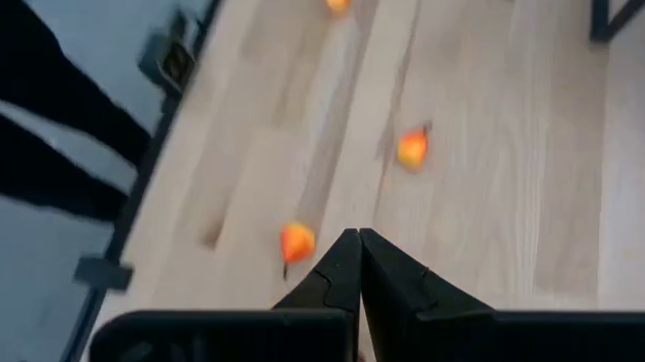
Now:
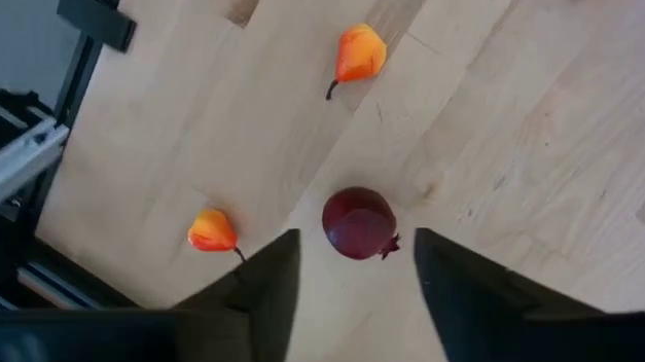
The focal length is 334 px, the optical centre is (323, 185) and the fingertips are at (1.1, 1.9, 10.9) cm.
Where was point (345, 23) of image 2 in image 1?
[281, 221]
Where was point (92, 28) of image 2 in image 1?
[99, 282]
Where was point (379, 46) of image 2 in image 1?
[308, 233]
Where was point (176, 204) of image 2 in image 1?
out of view
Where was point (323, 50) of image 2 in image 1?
[272, 246]
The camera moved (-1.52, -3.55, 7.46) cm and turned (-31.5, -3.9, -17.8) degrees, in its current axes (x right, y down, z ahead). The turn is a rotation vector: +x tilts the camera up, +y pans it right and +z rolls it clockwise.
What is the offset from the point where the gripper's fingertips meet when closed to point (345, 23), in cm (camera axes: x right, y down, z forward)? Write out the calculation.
Same point in image 1: (281, 221)
Lens distortion: small
With the camera's turn undone = (281, 221) rotated by (31.5, 3.9, 17.8) degrees = (322, 17)
Parallax in x = 322 − 345 = -23 px
Pixels from centre = 322 − 323 = -1 px
Depth = (focal length × move right − pixels from centre × move ahead) ÷ parallax = (334 × (-1.52) − (-1) × 7.46) ÷ (-23) = (-507.68 − (-7.46)) ÷ (-23) = -500.22 ÷ (-23) = 21.7 cm
Right of the camera = (x − centre x) × depth ÷ focal length = (345 − 323) × 21.7 ÷ 334 = 1.4 cm
Down from the camera = (y − centre y) × depth ÷ focal length = (23 − 185) × 21.7 ÷ 334 = -10.5 cm
From the fingertips = (right, down, depth) − fingertips = (1.4, -10.5, 21.7) − (1.1, 1.9, 10.9) = (0.3, -12.4, 10.8) cm
Between the fingers? no
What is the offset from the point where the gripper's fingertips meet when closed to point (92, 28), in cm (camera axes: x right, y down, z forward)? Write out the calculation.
Same point in image 1: (99, 282)
Lens distortion: small
With the camera's turn undone = (99, 282) rotated by (31.5, 3.9, 17.8) degrees = (131, 25)
Parallax in x = 131 − 92 = 39 px
Pixels from centre = 131 − 323 = -192 px
Depth = (focal length × move right − pixels from centre × move ahead) ÷ parallax = (334 × (-1.52) − (-192) × 7.46) ÷ 39 = (-507.68 − (-1432.32)) ÷ 39 = 924.64 ÷ 39 = 23.7 cm
Right of the camera ≈ -16.7 cm
Down from the camera ≈ -11.3 cm
From the fingertips = (right, down, depth) − fingertips = (-16.7, -11.3, 23.7) − (1.1, 1.9, 10.9) = (-17.8, -13.2, 12.8) cm
Between the fingers? no
